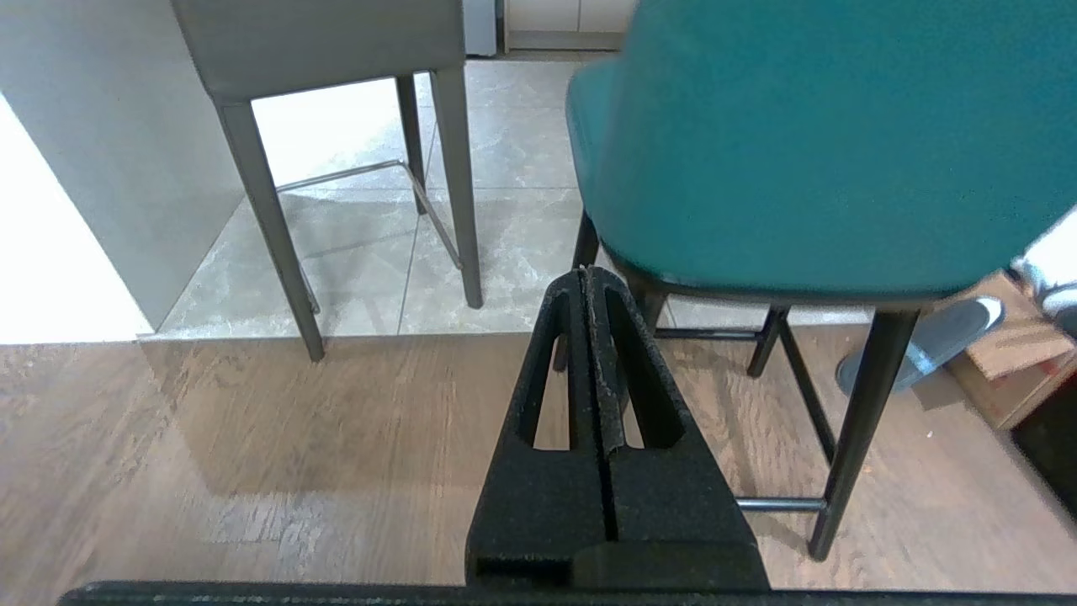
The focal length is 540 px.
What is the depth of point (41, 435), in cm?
95.0
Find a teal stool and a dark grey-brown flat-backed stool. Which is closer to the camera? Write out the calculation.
Teal stool: at (824, 144), depth ≈ 33.8 cm
Dark grey-brown flat-backed stool: at (274, 47), depth ≈ 73.3 cm
Compare the depths: 33.8 < 73.3
Answer: teal stool
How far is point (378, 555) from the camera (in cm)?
82.6
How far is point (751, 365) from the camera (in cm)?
108.6
